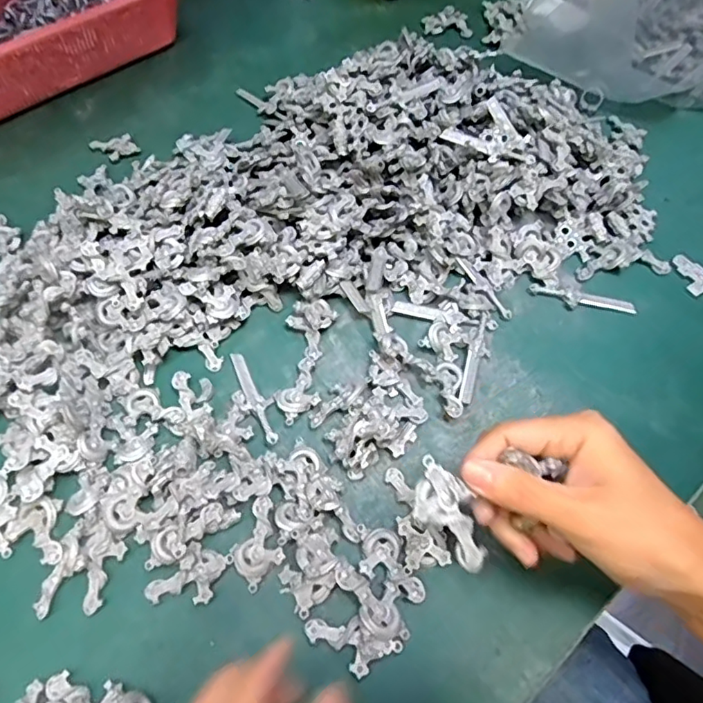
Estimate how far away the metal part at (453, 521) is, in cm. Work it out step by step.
Endpoints: (426, 457), (478, 572)
Real span: about 5.8 cm
Apparent span = sqrt((478 - 426)^2 + (572 - 457)^2) = 126 px
Focal length: about 560 px
Depth = focal length * real span / apparent span = 560 * 5.8 / 126 = 25.8 cm
